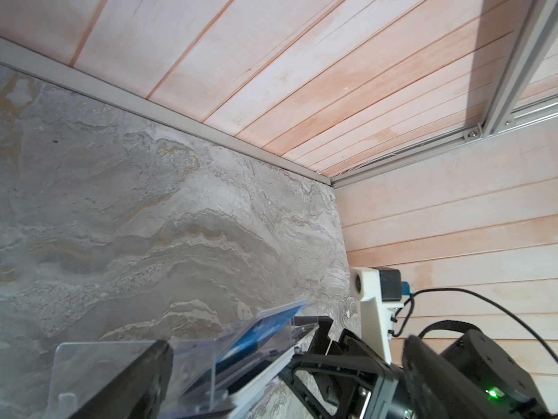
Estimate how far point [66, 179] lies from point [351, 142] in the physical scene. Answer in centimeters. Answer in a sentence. The estimated distance from point [66, 179] to point [351, 142] is 49.5 centimeters.
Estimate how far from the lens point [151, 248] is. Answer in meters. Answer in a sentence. Seen from the camera, point [151, 248] lies at a depth of 0.230 meters.
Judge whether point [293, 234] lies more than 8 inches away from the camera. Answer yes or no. yes
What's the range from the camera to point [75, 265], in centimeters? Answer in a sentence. From the lens, point [75, 265] is about 18.2 centimeters away.
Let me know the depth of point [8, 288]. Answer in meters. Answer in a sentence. Point [8, 288] lies at roughly 0.153 meters from the camera.
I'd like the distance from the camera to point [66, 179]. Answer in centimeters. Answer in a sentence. Seen from the camera, point [66, 179] lies at a depth of 19.1 centimeters.
